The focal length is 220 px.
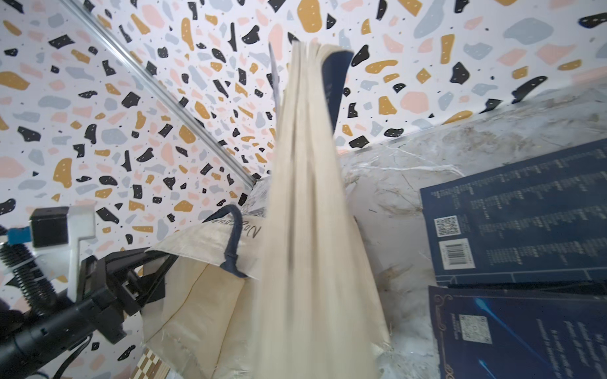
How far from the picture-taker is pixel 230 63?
0.61 metres

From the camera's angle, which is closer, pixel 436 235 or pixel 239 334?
pixel 436 235

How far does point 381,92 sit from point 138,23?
2.263 feet

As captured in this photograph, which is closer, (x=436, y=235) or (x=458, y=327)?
(x=458, y=327)

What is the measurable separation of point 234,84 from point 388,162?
1.596 ft

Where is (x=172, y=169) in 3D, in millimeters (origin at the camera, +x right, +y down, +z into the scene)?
(-464, -68, 772)

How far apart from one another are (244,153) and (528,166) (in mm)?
798

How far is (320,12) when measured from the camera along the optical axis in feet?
1.49

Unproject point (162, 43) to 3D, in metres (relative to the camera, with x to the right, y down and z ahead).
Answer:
(-0.408, -0.395, 0.635)

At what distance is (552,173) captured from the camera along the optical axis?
245mm

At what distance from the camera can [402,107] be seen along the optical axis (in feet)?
1.75

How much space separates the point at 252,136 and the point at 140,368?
2.276 feet

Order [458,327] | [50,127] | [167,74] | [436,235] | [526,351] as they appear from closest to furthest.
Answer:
[526,351] < [458,327] < [436,235] < [50,127] < [167,74]

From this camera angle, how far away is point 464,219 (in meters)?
0.28

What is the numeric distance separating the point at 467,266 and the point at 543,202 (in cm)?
9.8

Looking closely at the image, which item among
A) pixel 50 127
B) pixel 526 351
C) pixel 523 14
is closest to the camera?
pixel 526 351

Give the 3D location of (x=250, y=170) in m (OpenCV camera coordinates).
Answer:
(-0.229, -0.078, 0.941)

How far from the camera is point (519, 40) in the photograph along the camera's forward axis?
382 millimetres

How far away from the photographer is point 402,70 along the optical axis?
0.48 m

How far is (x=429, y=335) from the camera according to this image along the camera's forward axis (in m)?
0.29

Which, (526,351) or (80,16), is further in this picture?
(80,16)

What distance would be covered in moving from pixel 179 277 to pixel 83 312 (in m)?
0.12

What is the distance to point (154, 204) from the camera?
2.361ft
